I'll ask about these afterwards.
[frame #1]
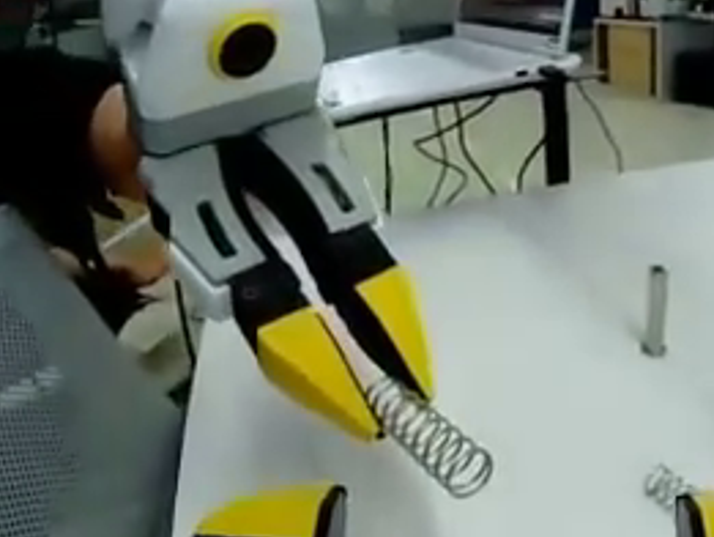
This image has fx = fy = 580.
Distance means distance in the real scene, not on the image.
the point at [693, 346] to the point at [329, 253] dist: 252 mm
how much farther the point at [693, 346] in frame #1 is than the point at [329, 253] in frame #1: 109 mm
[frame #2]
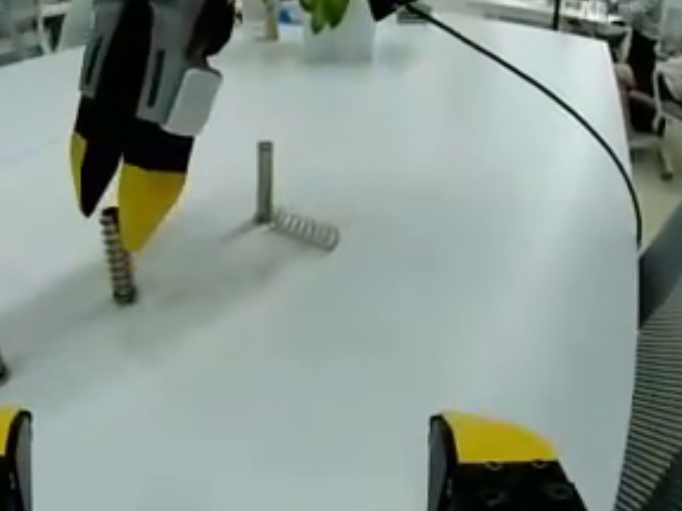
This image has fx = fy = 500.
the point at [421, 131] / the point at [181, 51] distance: 396 mm
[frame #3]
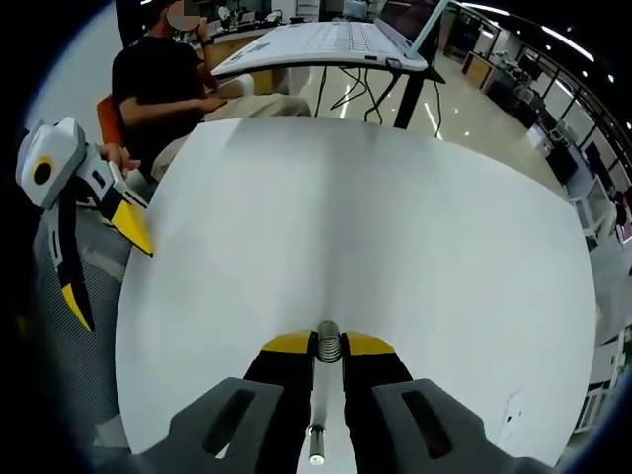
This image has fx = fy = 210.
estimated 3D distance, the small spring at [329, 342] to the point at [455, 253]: 205 mm
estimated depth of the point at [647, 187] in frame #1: 584 mm
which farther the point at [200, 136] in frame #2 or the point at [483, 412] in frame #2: the point at [200, 136] in frame #2
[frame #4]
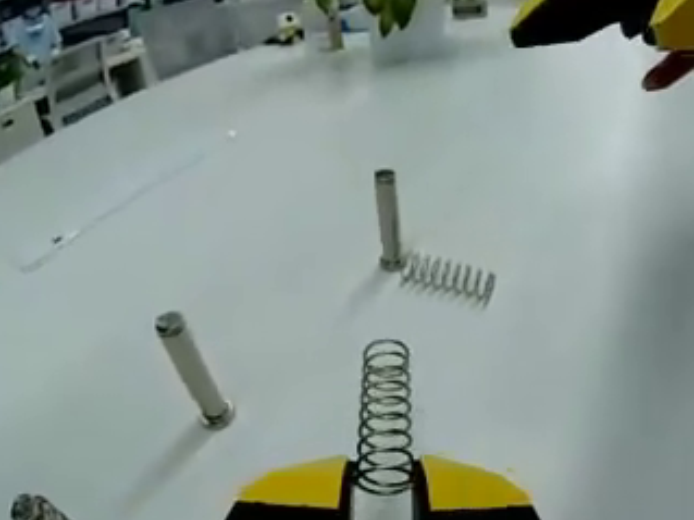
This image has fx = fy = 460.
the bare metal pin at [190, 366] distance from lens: 173 mm
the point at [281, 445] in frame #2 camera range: 203 mm
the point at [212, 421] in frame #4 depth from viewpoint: 192 mm
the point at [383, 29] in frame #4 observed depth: 699 mm
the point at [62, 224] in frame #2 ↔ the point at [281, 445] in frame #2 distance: 251 mm
